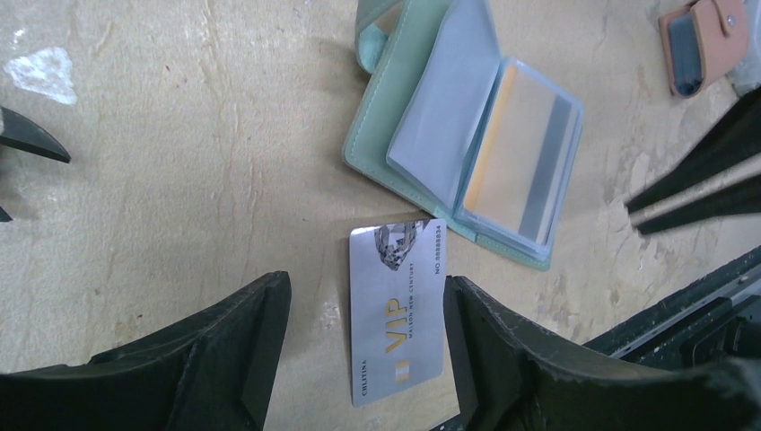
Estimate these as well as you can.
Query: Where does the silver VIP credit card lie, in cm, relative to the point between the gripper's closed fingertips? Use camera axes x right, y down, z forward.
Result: (1.3, -0.8, 3.6)
